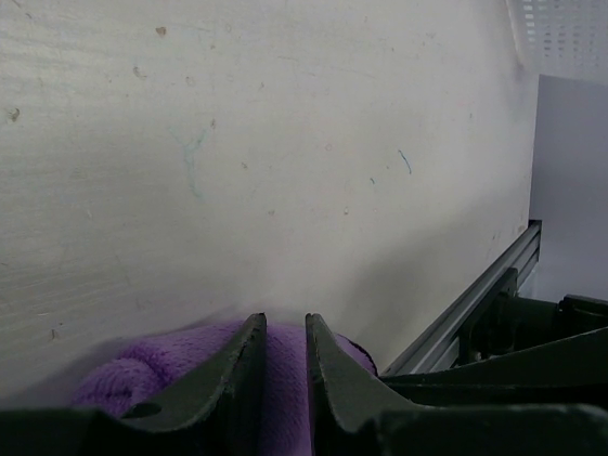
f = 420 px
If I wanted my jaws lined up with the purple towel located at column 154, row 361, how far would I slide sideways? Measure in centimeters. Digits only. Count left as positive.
3.6
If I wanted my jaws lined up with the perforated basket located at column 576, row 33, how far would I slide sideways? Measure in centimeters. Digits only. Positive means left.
-26.2
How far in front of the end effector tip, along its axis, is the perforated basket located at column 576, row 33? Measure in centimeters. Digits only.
33.3
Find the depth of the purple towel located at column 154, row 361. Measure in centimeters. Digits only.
11.8
